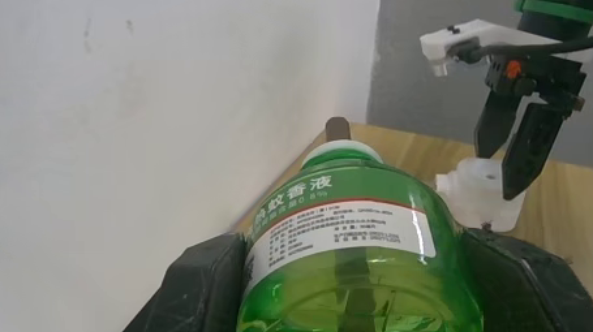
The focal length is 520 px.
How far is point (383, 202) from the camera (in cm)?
9.1
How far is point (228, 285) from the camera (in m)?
0.083
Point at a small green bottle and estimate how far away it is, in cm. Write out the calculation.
Position in the image: (360, 315)
Opposite edges: (247, 261), (468, 289)
Span in the image = √((468 − 247)² + (289 − 261)²) = 223 px
True span ≈ 3.8 cm
Distance from the camera = focal length × true span / span in the image = 520 × 3.8 / 223 = 8.9 cm
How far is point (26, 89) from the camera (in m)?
0.259
